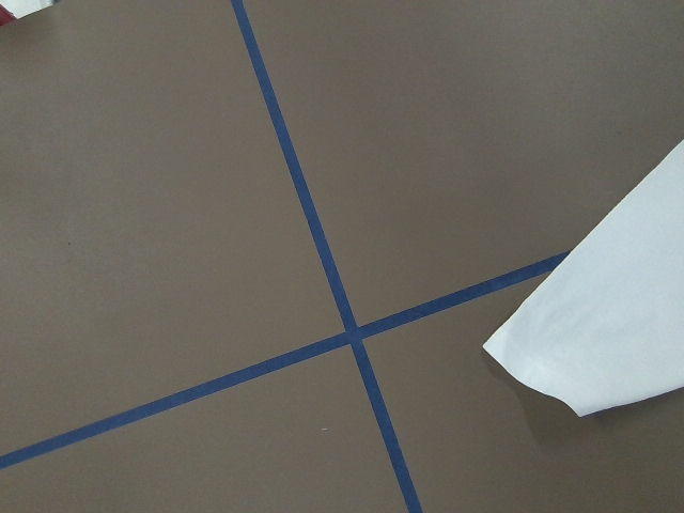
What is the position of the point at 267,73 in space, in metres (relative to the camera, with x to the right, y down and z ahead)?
(-0.067, -0.166, 0.443)

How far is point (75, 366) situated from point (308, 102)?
29.8 centimetres

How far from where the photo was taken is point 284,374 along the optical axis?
39.4 cm

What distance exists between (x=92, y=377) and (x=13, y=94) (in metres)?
0.282

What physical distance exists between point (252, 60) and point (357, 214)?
174 mm

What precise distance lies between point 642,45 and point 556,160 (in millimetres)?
125

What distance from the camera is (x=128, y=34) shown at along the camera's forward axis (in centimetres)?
46.7

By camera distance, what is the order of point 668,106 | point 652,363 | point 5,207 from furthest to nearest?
point 5,207 → point 668,106 → point 652,363

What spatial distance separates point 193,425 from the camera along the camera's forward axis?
1.295ft

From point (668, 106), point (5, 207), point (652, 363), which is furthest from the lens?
point (5, 207)

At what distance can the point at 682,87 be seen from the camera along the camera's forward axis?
0.401m

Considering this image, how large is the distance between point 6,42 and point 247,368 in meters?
0.400

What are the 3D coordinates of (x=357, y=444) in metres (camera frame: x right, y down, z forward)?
(0.011, 0.140, 0.378)

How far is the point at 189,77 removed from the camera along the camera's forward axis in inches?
17.78

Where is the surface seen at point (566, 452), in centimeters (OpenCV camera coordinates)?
(16.3, 14.1, 36.1)

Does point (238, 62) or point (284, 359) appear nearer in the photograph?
point (284, 359)

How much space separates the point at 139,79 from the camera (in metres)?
0.457

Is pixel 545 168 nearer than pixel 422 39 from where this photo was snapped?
Yes

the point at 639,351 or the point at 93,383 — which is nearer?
the point at 639,351

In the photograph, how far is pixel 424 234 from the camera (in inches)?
15.81

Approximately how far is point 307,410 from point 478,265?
17.6 cm

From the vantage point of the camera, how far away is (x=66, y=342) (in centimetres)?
41.9

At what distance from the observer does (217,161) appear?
433 mm
